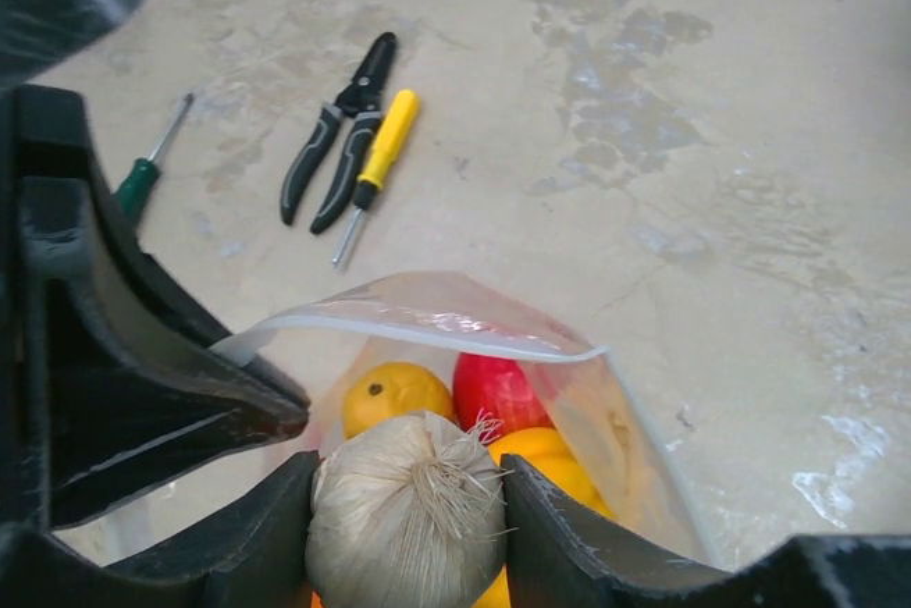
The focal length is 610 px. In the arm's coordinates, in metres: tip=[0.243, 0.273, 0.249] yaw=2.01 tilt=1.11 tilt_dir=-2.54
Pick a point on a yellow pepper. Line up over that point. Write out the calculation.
Yellow pepper: at (534, 443)
Where the gripper would land: (411, 466)
Gap right in the image ≈ 0.014 m
Gap up in the image ≈ 0.025 m
Image right, in the arm's axes = (cos(yaw), sin(yaw)) = (cos(2.01), sin(2.01)) = (-0.425, 0.905)
Image up, in the arm's axes = (-sin(yaw), cos(yaw)) = (-0.905, -0.425)
Move = gap right × image right + gap up × image up = 0.014 × (-0.425, 0.905) + 0.025 × (-0.905, -0.425) = (-0.029, 0.002) m
New position = tip + move = (0.243, 0.273) + (-0.029, 0.002) = (0.214, 0.275) m
Distance to move = √((-0.029)² + 0.002²) = 0.029 m
Lined up already (within 0.02 m)? 0.029 ≥ 0.02, so no
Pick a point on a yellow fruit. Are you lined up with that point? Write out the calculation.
Yellow fruit: at (399, 387)
Where the gripper would land: (411, 466)
Gap right in the image ≈ -0.048 m
Gap up in the image ≈ 0.055 m
Image right, in the arm's axes = (cos(yaw), sin(yaw)) = (cos(2.01), sin(2.01)) = (-0.425, 0.905)
Image up, in the arm's axes = (-sin(yaw), cos(yaw)) = (-0.905, -0.425)
Move = gap right × image right + gap up × image up = -0.048 × (-0.425, 0.905) + 0.055 × (-0.905, -0.425) = (-0.029, -0.067) m
New position = tip + move = (0.243, 0.273) + (-0.029, -0.067) = (0.214, 0.206) m
Distance to move = √((-0.029)² + (-0.067)²) = 0.073 m
Lined up (within 0.02 m)? 0.073 ≥ 0.02, so no
